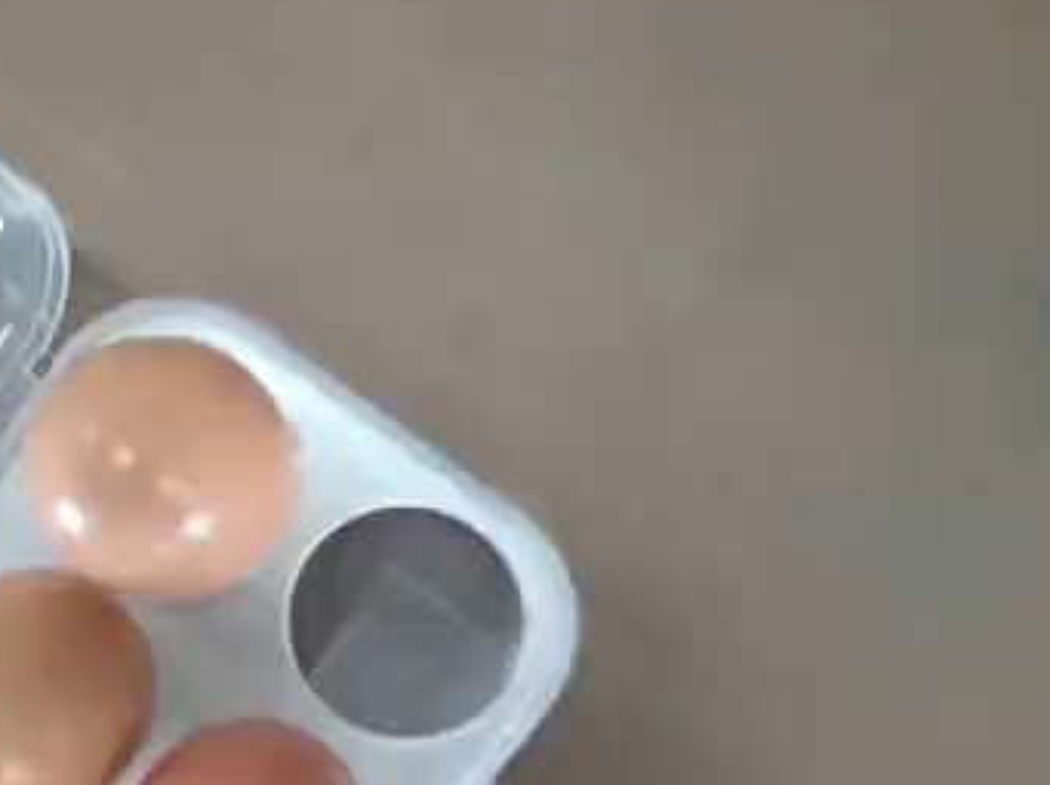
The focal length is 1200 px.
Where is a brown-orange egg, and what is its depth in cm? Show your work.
Position in the image: (158, 463)
Opposite edges: (88, 354), (234, 582)
Apparent span = √((234 - 88)² + (582 - 354)²) = 271 px
Real span ≈ 4.3 cm
Depth = focal length · real span / apparent span = 1200 · 4.3 / 271 = 19.0 cm
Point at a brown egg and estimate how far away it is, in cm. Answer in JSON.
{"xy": [10, 709], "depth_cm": 19.1}
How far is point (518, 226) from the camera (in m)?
0.228
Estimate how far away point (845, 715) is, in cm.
23.5
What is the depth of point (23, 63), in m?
0.230
